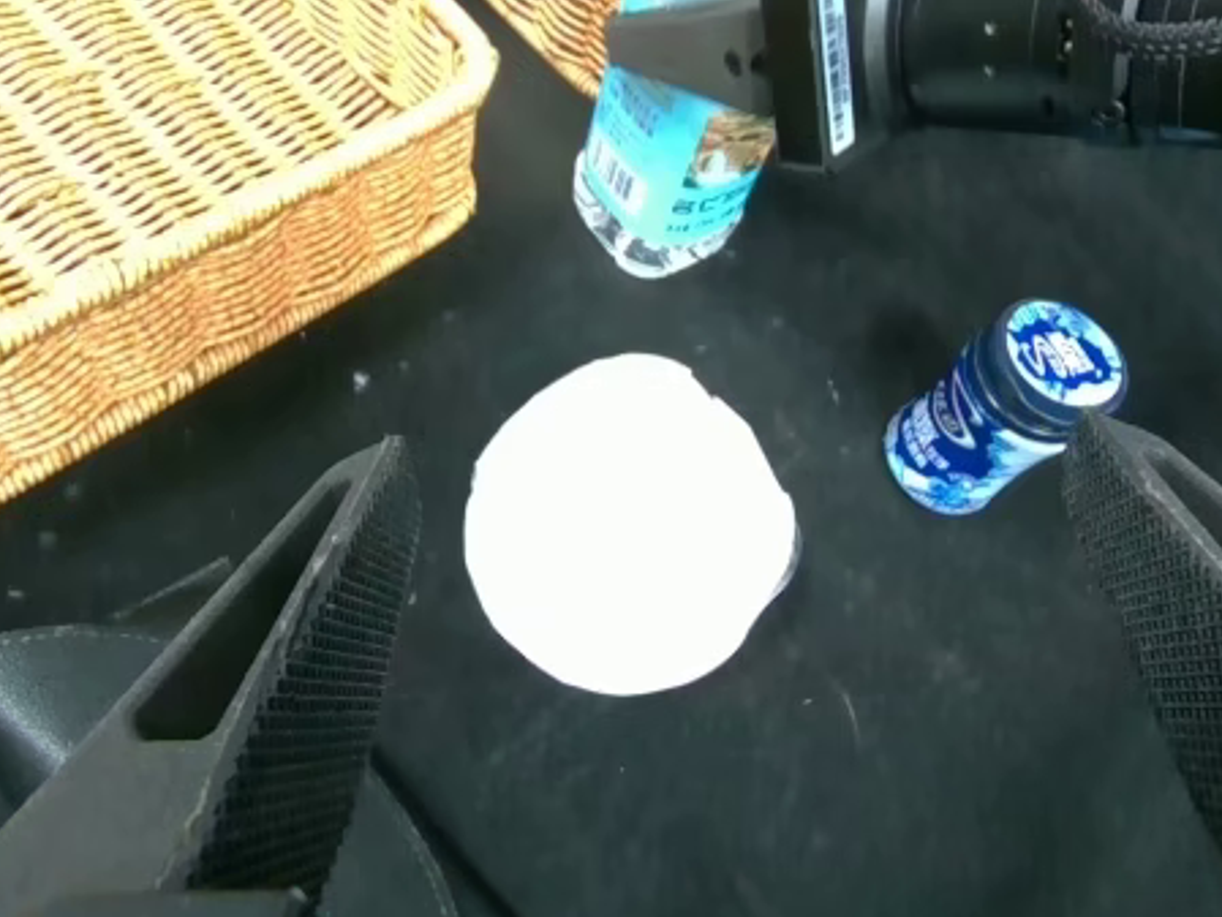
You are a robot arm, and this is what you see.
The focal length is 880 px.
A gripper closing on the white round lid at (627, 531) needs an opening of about 4 inches.
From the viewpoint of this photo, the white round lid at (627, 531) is 11 inches away.
